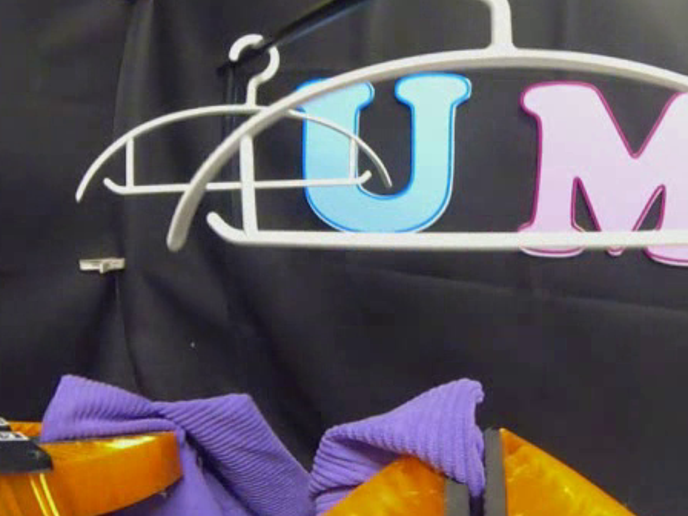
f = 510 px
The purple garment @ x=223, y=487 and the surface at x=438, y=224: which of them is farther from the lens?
surface at x=438, y=224

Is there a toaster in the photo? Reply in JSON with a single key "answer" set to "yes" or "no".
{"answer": "no"}

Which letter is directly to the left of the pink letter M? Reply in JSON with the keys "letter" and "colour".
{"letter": "U", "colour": "blue"}

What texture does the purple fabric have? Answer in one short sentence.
The purple fabric has a ribbed texture with raised lines.

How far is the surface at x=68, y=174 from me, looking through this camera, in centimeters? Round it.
104

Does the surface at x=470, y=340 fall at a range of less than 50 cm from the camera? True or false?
false

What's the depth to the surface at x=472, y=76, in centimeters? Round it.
70

